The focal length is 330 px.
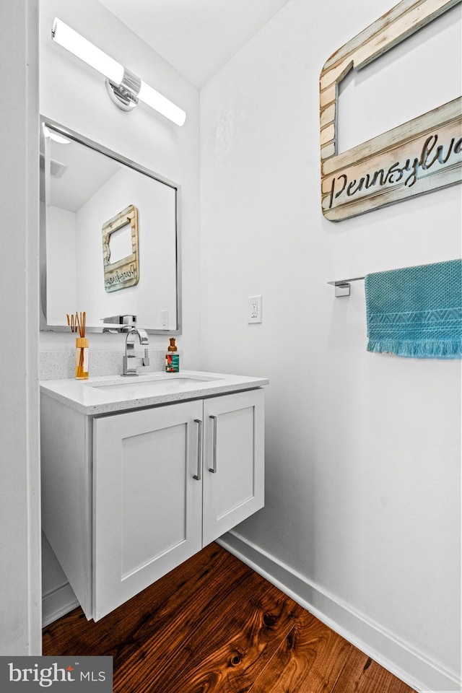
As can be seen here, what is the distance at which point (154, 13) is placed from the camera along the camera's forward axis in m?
1.34

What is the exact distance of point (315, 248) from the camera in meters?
1.22

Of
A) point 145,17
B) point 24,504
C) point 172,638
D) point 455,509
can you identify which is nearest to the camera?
point 24,504

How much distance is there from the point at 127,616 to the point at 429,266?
1.52 metres

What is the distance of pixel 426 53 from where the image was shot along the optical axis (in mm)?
935

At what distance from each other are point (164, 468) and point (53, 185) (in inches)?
42.3

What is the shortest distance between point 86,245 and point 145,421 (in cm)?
81

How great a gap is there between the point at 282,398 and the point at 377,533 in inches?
21.6

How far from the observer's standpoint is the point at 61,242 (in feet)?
3.99

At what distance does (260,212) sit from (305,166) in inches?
9.9

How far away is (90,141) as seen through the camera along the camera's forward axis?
127 centimetres

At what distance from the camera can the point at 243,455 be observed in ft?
3.78

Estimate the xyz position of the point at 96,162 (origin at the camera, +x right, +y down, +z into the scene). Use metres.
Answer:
(-0.53, -0.73, 1.29)

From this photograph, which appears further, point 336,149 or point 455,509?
point 336,149

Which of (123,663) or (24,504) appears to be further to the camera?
(123,663)

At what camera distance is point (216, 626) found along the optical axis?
1.13 meters

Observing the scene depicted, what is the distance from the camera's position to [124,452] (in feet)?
2.70

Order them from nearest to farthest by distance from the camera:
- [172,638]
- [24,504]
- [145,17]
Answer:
[24,504] < [172,638] < [145,17]

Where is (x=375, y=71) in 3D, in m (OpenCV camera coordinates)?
(0.46, -0.88, 1.04)

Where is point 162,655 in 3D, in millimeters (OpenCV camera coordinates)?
(-215, 963, 1021)

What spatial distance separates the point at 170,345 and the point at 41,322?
0.54 meters

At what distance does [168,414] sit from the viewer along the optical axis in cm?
91
